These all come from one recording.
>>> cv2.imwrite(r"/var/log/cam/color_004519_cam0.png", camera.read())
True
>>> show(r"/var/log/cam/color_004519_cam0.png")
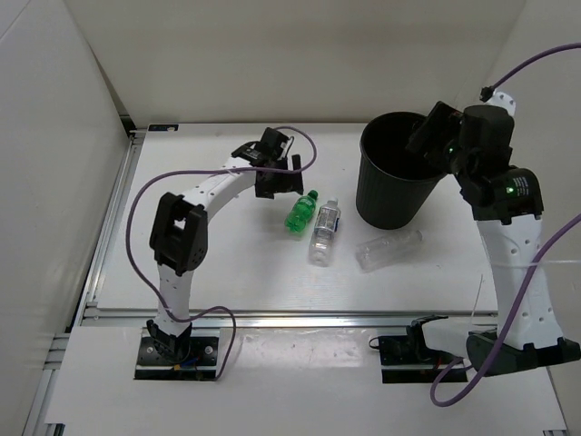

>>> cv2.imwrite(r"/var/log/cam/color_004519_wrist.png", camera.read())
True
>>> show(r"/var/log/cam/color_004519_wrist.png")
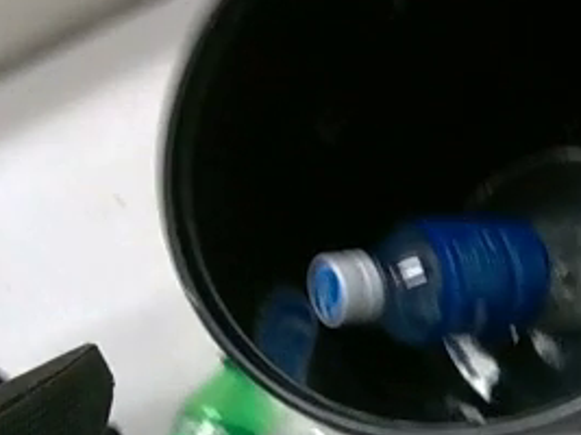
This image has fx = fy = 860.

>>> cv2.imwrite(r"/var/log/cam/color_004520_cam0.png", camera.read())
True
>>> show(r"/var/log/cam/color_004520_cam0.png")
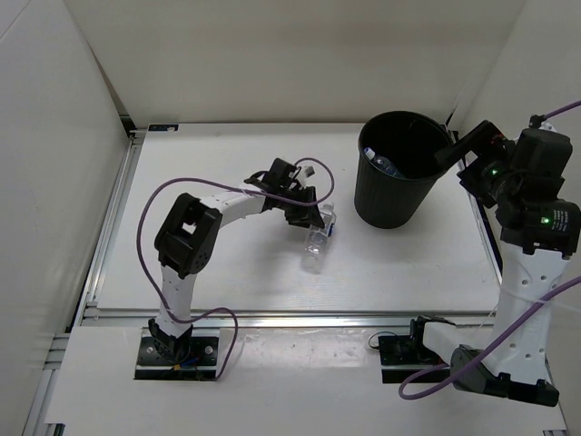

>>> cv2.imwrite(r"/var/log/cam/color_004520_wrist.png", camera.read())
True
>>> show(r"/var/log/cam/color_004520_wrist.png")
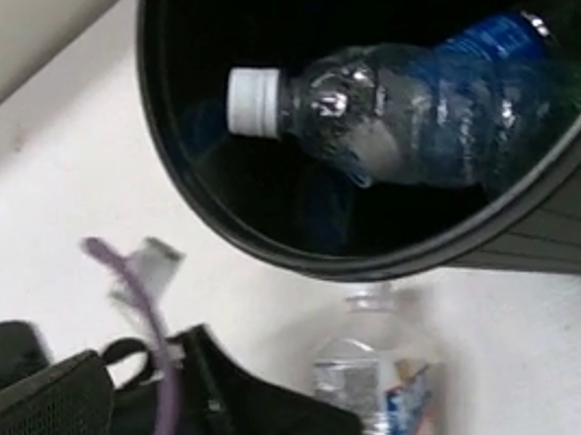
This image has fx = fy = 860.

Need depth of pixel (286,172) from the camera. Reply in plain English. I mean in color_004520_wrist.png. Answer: Looks like 406 millimeters.
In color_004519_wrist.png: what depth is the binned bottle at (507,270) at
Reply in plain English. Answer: Its depth is about 390 millimeters.
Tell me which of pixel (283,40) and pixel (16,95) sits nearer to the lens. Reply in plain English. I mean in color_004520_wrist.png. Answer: Closer: pixel (283,40)
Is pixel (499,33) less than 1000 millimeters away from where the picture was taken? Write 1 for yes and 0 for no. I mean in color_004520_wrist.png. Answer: 1
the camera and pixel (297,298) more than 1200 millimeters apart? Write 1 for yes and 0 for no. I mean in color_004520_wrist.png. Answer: 0
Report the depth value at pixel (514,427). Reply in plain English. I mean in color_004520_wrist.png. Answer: 527 millimeters.
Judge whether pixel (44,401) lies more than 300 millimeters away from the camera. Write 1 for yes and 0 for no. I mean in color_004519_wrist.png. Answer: 0
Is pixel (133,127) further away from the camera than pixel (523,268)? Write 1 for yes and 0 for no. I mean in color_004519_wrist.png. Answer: 1
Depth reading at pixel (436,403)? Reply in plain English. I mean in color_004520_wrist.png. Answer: I'd estimate 541 millimeters.
